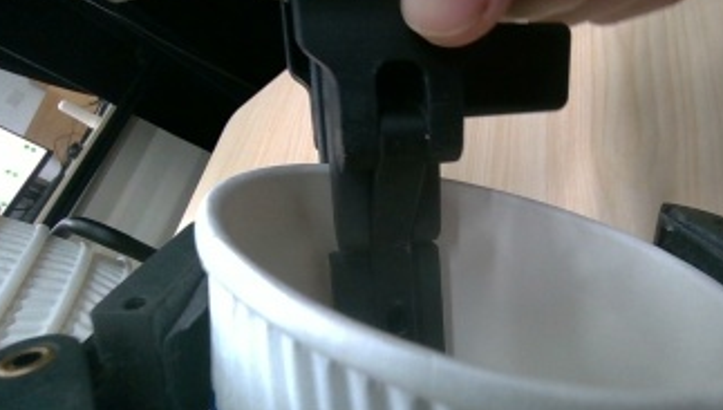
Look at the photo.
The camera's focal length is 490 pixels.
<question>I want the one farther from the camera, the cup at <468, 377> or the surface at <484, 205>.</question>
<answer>surface at <484, 205></answer>
